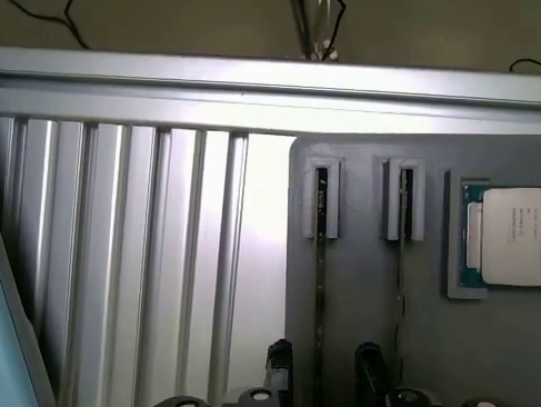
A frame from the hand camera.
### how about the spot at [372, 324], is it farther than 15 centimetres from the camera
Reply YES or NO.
YES

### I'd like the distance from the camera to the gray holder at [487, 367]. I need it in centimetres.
I'd estimate 19.2 centimetres.

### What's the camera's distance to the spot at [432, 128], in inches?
8.3 inches.

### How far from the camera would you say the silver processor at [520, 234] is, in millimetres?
Estimated at 182 millimetres.

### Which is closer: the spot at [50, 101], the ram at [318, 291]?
The ram at [318, 291] is closer to the camera.

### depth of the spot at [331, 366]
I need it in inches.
Its depth is about 7.9 inches.

